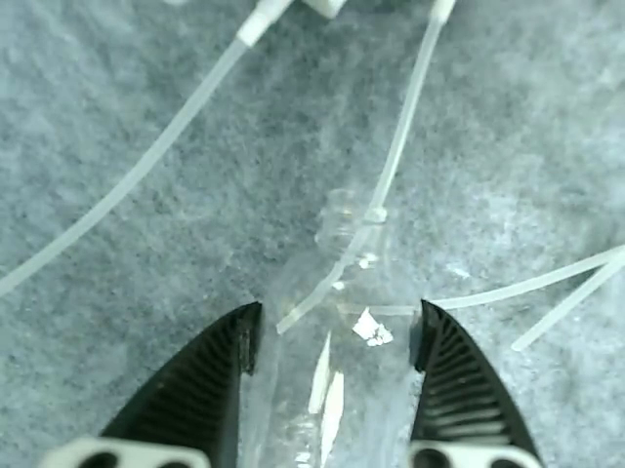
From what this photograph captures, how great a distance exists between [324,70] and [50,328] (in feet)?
0.37

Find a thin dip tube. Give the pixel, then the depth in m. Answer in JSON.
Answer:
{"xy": [400, 128], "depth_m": 0.119}

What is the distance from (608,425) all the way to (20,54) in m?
0.21

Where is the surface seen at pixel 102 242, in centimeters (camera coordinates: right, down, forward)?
(-6.4, 0.2, 12.6)

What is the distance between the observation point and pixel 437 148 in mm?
121

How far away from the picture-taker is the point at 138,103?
0.376 ft

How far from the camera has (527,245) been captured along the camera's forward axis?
0.427ft

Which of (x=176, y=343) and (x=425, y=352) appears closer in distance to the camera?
(x=425, y=352)

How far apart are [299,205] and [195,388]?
0.06m

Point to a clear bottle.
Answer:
(342,253)

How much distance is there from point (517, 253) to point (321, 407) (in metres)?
0.08

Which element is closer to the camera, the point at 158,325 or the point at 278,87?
the point at 278,87

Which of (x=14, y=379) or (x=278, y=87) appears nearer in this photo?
(x=278, y=87)

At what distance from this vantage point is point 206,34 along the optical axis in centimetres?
11.0

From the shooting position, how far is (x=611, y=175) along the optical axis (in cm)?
12.4

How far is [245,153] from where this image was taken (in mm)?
120

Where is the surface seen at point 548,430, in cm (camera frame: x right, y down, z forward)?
(7.6, 6.7, 15.1)

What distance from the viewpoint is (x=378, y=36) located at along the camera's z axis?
0.365 ft

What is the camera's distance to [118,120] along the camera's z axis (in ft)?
0.38
